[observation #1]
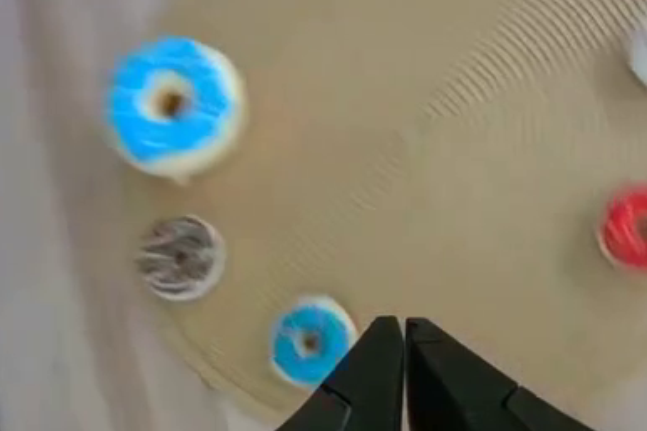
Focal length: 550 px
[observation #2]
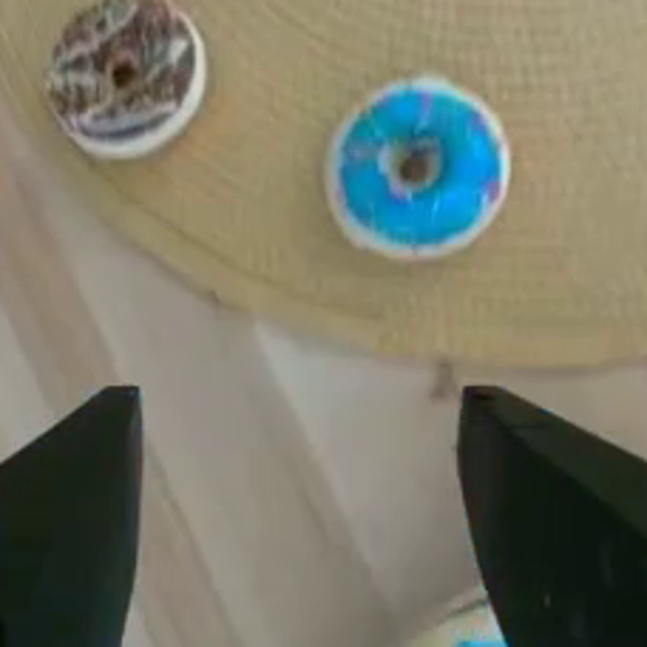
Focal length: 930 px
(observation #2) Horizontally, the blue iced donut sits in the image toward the right.
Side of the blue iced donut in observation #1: left.
